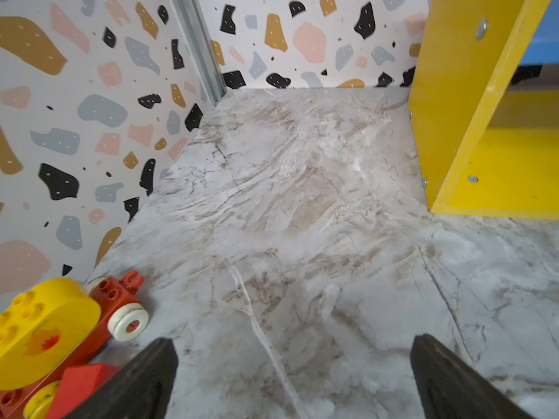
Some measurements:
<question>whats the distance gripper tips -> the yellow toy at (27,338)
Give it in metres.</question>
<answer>about 0.187 metres</answer>
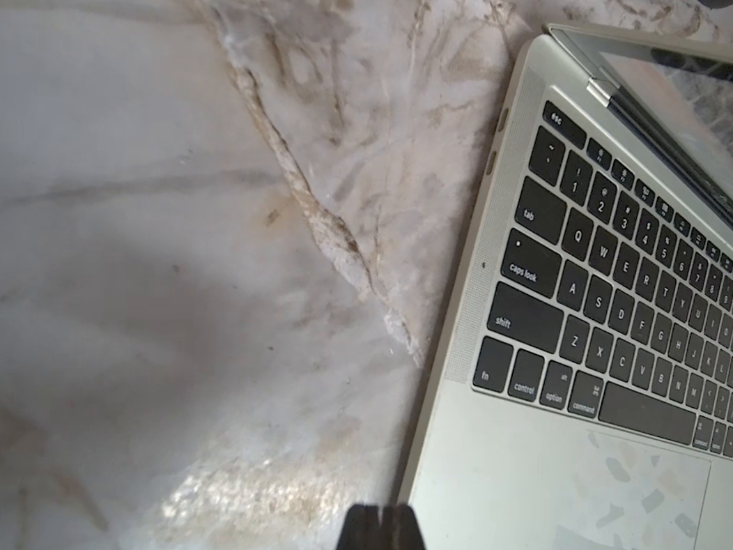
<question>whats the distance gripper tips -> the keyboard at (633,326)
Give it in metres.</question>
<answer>about 0.165 metres</answer>
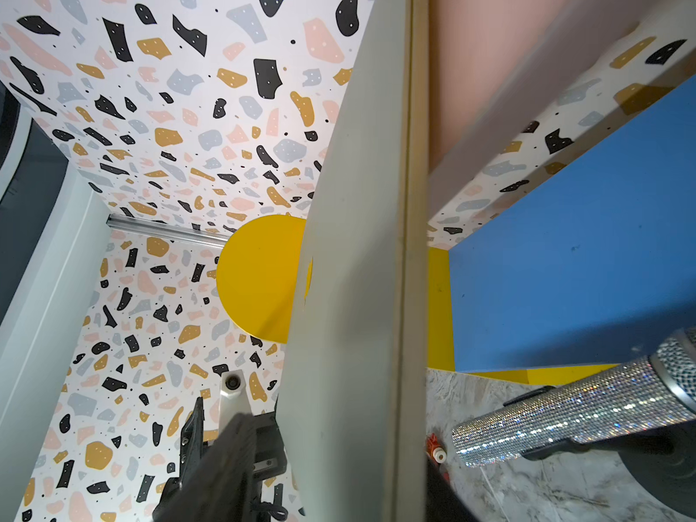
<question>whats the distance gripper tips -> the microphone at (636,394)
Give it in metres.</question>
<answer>about 0.241 metres</answer>
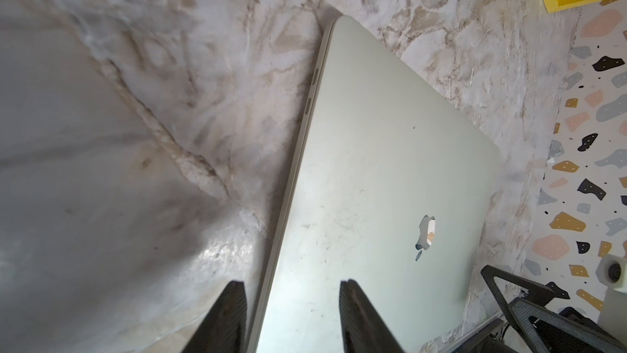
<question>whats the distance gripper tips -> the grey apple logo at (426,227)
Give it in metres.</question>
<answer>about 0.165 metres</answer>
